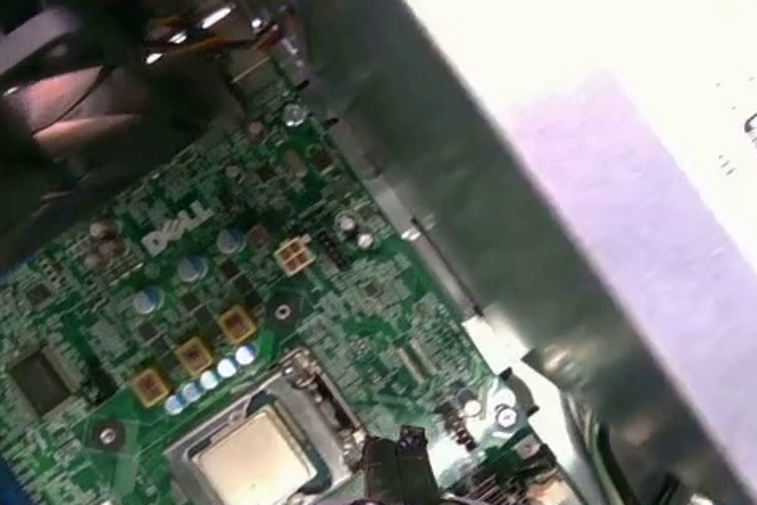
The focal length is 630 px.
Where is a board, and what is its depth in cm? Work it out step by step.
Location: (264, 207)
Endpoints: (35, 503), (408, 243)
Apparent size = √((408 − 35)² + (503 − 243)²) = 455 px
True size ≈ 16.1 cm
Depth = focal length × true size / apparent size = 630 × 16.1 / 455 = 22.3 cm
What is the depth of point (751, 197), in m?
0.088
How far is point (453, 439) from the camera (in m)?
0.225
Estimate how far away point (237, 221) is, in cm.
22.7
